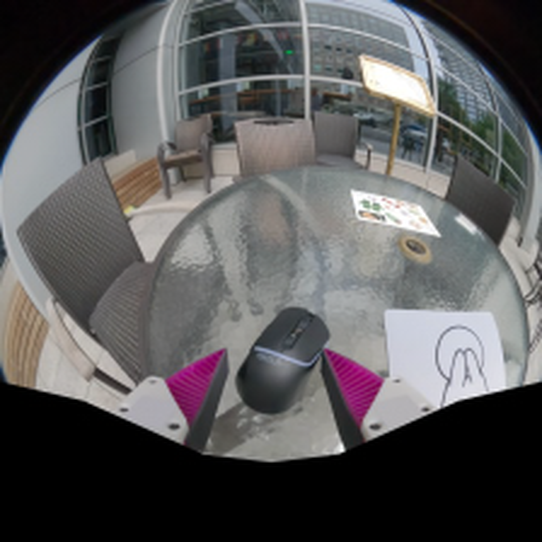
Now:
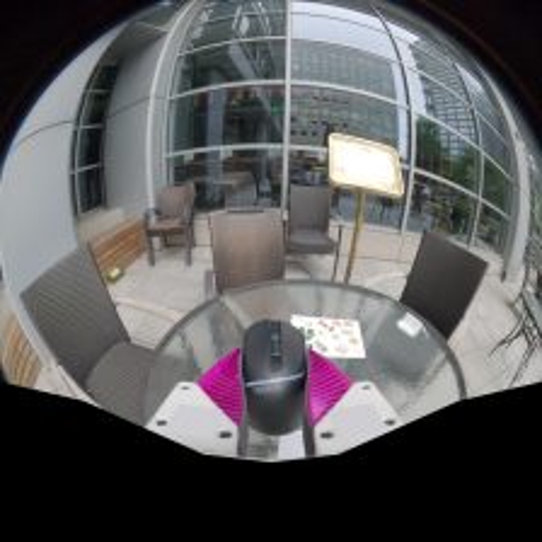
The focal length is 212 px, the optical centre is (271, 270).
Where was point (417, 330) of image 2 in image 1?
[473, 230]
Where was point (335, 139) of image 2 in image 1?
[365, 59]
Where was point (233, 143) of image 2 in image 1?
[249, 76]
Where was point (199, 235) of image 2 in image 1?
[218, 165]
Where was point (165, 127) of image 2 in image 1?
[176, 69]
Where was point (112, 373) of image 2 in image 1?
[121, 300]
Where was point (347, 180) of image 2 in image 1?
[382, 91]
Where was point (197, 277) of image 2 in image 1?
hidden
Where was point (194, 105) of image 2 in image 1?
[204, 51]
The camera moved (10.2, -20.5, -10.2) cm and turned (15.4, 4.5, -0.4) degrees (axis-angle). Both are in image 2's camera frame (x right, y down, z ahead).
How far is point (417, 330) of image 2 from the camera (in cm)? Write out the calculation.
Match in image 1: (473, 230)
Lens distortion: too large to triangulate
Estimated depth ≈ 56.9 cm
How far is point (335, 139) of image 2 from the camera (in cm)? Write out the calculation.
Match in image 1: (365, 59)
Lens distortion: too large to triangulate
Estimated depth ≈ 96.0 cm
